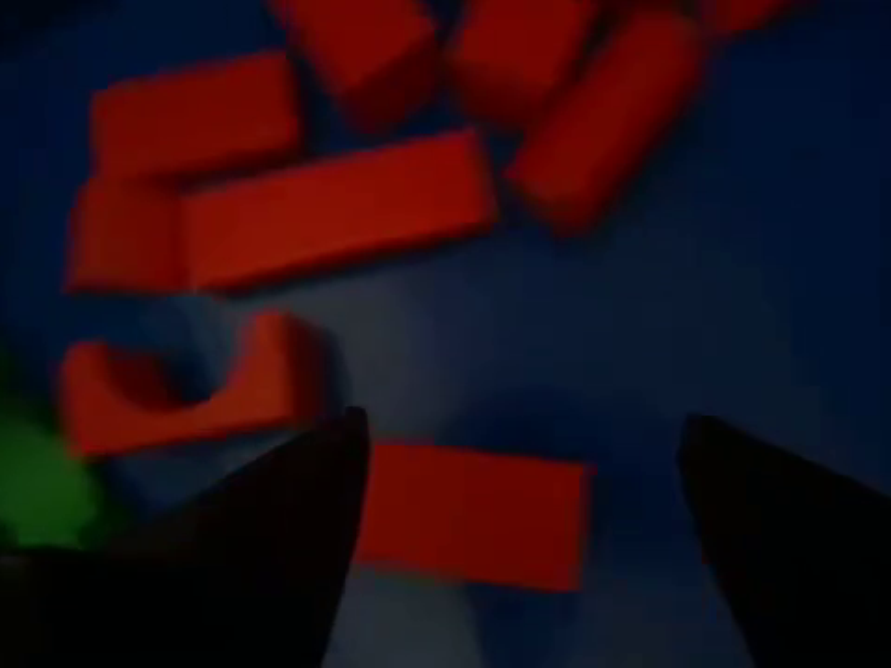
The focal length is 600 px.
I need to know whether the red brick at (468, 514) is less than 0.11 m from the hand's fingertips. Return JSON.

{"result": true}

